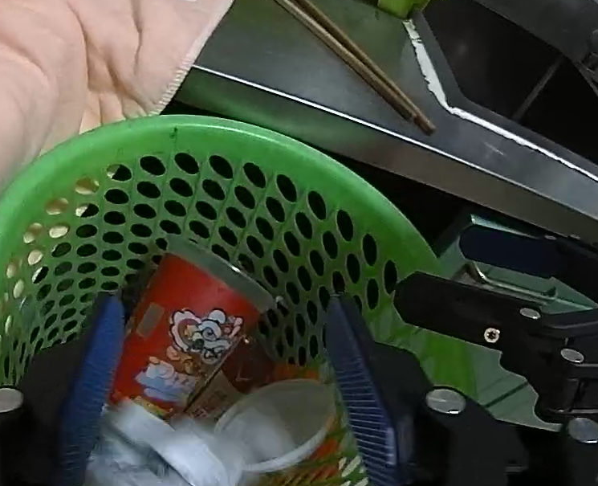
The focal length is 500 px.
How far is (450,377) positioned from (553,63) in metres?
0.78

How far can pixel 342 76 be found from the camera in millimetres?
345

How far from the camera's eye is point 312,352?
382mm

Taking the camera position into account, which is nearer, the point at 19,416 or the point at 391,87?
the point at 19,416

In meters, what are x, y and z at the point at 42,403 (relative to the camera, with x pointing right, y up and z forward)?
(-0.044, -0.030, 0.076)

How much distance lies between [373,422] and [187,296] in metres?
0.23

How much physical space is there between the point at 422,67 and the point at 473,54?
0.47 m

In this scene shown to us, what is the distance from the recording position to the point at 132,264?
0.36 m

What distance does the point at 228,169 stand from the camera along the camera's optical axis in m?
0.33

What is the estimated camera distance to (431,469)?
74 mm

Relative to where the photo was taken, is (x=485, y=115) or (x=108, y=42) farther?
(x=485, y=115)

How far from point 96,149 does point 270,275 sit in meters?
0.18

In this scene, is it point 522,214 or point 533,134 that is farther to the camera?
point 533,134

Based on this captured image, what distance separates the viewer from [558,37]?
77.1cm

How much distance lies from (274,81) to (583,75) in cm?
72.2

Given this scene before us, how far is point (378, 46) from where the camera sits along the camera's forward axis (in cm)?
40.8

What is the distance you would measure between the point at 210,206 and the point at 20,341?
0.539 feet

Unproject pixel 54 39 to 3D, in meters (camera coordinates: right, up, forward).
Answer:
(-0.131, 0.109, 0.228)

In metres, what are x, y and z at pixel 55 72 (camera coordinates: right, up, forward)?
(-0.128, 0.089, 0.229)

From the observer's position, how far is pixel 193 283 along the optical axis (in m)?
0.30

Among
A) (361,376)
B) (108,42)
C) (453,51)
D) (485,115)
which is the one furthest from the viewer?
(453,51)

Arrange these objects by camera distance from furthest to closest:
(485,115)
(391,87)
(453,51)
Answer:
(453,51) → (485,115) → (391,87)

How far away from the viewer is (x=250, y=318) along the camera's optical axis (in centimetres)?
32.1
